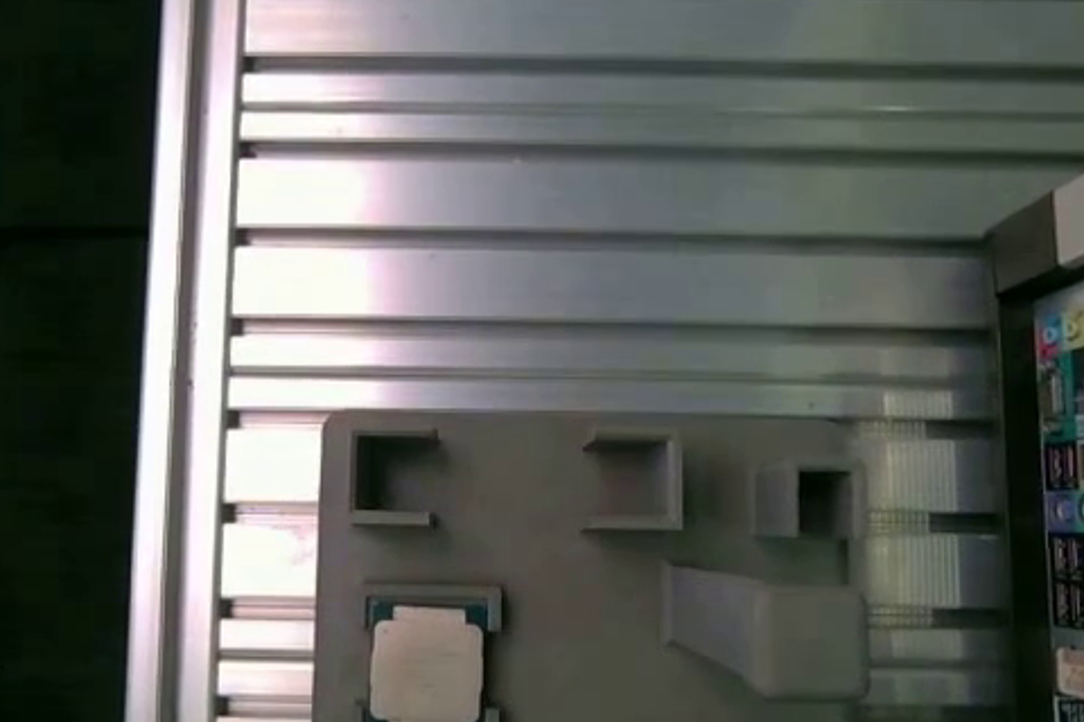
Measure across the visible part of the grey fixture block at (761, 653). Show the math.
Real size: about 2.8 cm
Edge pixels: (757, 692), (771, 584)
Size in pixels = sqrt((771 - 757)^2 + (692 - 584)^2) = 109 px
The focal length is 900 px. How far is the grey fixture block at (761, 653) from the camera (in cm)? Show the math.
Depth = focal length * real size / size in pixels = 900 * 2.8 / 109 = 23.1 cm
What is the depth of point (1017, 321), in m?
0.36
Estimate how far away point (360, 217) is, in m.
0.39
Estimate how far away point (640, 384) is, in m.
0.38
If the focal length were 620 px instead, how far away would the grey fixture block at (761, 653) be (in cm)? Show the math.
Depth = focal length * real size / size in pixels = 620 * 2.8 / 109 = 15.9 cm
